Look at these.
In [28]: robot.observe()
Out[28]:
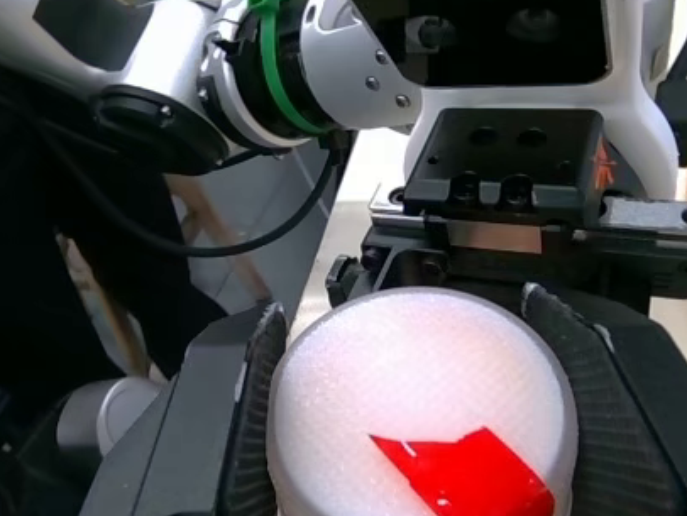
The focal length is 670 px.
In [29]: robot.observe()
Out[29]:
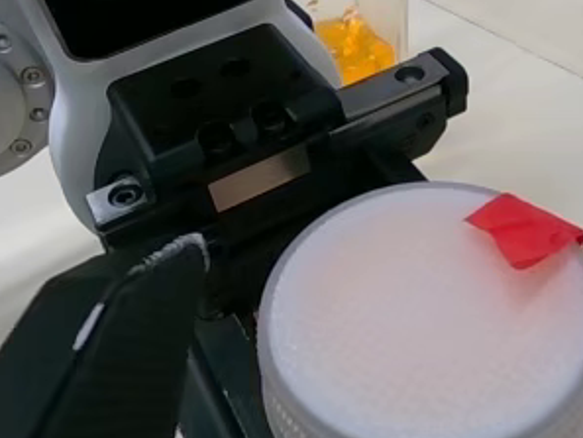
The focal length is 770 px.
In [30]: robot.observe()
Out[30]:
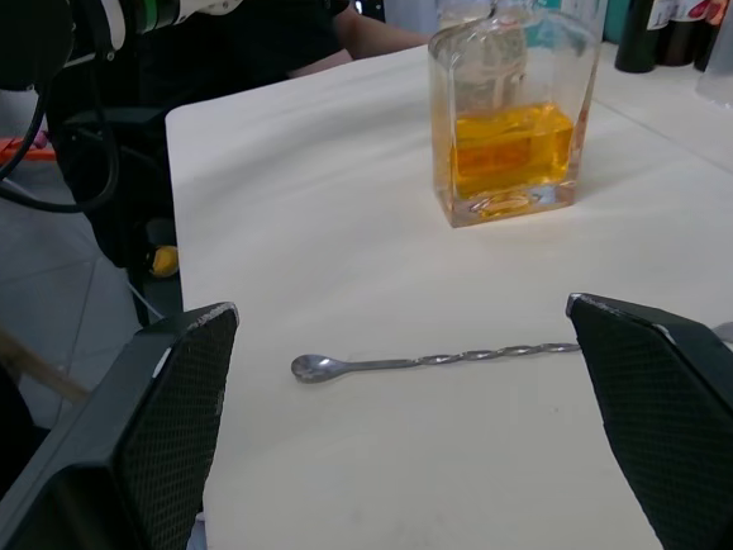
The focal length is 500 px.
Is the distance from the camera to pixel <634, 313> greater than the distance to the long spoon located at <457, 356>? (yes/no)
No.

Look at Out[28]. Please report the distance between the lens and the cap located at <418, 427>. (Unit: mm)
Around 76 millimetres.

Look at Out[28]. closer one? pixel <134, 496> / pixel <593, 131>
Pixel <134, 496>.

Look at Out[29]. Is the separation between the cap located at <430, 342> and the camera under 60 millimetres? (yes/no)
No.

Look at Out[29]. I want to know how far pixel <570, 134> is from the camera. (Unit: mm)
Around 397 millimetres.

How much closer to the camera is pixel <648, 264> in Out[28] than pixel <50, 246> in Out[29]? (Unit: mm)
254 millimetres.

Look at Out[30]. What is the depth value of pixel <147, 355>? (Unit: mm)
Around 69 millimetres.

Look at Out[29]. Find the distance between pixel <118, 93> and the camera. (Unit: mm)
Around 142 millimetres.

